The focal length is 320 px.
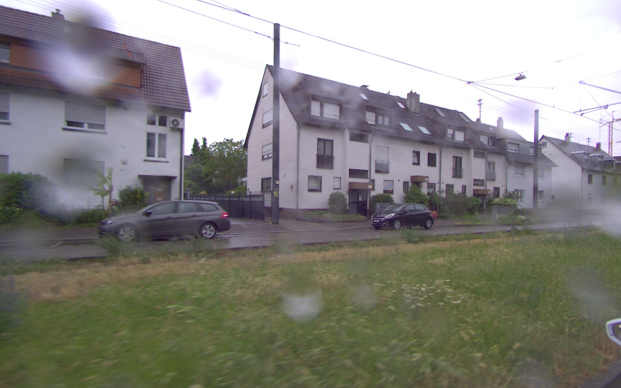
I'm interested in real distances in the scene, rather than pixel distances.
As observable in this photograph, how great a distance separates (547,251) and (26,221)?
60.2 feet

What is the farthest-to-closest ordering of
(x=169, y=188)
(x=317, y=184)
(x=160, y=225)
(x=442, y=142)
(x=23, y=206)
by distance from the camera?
(x=442, y=142)
(x=317, y=184)
(x=169, y=188)
(x=23, y=206)
(x=160, y=225)

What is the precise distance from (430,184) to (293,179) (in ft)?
50.0

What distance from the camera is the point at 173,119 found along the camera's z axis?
18589 mm

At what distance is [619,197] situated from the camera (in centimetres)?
5308

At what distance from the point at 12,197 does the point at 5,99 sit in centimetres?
518

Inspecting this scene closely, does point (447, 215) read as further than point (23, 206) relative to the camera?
Yes

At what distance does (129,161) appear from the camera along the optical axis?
17.9 m

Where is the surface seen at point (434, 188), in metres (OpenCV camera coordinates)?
(11.95, -0.51, 30.66)

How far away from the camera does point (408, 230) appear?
38.8ft

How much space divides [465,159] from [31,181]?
34156 millimetres

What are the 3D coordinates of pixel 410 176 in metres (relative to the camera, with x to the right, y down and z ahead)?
(9.02, -1.48, 28.77)

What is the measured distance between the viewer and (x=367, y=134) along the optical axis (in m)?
25.9

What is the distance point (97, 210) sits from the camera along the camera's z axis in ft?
50.3

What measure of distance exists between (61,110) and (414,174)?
25.2m

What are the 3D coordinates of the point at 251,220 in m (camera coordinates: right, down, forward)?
(-3.50, 1.51, 19.05)

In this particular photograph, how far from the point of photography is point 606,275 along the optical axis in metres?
4.99

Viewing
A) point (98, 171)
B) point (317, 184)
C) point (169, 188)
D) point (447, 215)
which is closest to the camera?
point (98, 171)

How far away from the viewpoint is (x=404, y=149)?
2867 centimetres

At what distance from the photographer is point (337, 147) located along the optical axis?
82.0ft

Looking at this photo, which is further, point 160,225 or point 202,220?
point 202,220

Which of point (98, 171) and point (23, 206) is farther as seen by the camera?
point (98, 171)

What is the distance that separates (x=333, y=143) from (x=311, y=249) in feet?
55.1
